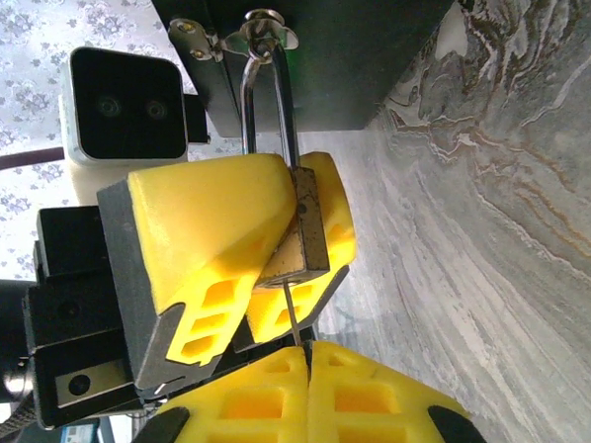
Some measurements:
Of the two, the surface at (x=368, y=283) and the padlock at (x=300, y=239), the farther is the surface at (x=368, y=283).
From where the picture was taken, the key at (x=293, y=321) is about 10.5 cm away.
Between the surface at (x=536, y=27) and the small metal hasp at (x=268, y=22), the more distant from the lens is the small metal hasp at (x=268, y=22).
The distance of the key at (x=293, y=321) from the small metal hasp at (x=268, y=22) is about 8.5 cm.
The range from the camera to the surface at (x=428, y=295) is 15.3 cm.
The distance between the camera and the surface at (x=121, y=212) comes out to 9.3 cm.
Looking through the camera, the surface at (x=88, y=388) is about 12.1 cm away.
